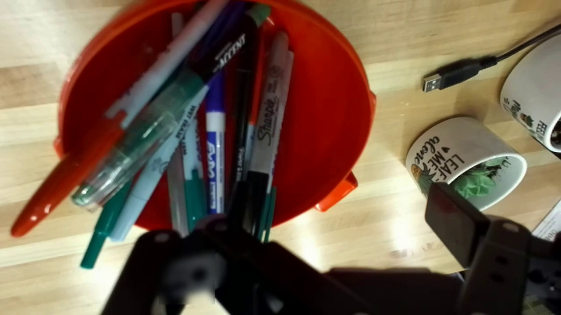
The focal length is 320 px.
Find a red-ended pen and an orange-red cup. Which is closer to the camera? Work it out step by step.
Red-ended pen: pixel (76, 165), depth: about 12.6 cm
Orange-red cup: pixel (331, 99), depth: about 18.4 cm
Comparison: 12.6 < 18.4
Closer: red-ended pen
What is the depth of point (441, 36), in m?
0.225
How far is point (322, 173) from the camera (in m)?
0.186
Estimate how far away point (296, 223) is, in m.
0.344
